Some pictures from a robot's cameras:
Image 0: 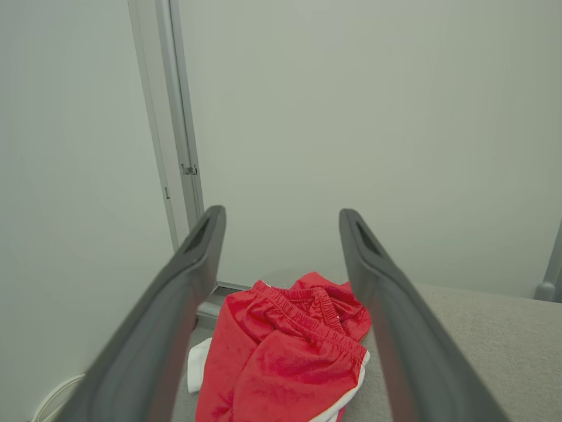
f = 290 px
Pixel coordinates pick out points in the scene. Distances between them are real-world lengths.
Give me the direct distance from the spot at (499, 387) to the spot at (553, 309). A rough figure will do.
My estimate is 19 centimeters.
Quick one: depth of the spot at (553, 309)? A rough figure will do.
The spot at (553, 309) sits about 39 centimeters away.
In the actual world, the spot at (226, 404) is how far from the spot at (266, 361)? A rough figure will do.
I get 5 centimeters.
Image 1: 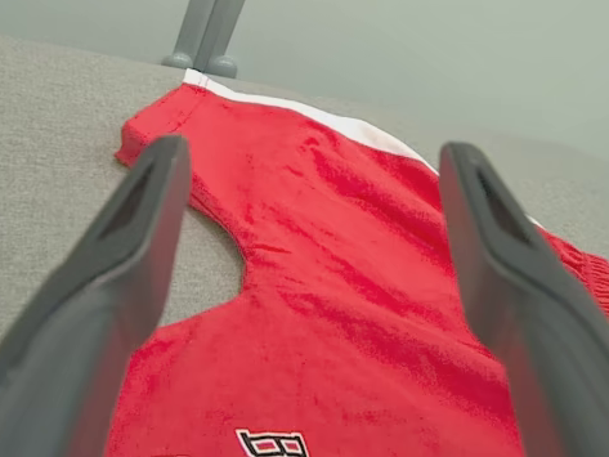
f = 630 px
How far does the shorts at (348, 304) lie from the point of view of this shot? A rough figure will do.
I'd estimate 27 centimeters.
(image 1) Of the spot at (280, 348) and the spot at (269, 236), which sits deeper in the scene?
Probably the spot at (269, 236).
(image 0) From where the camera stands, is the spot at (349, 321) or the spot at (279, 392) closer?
Closer: the spot at (279, 392)
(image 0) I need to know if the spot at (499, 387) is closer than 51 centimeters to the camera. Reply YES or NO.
YES
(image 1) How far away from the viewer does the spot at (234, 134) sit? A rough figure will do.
Roughly 34 centimeters from the viewpoint.
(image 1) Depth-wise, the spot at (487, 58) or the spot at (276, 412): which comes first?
I'd say the spot at (276, 412).
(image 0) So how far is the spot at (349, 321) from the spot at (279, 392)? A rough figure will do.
15 centimeters or so.
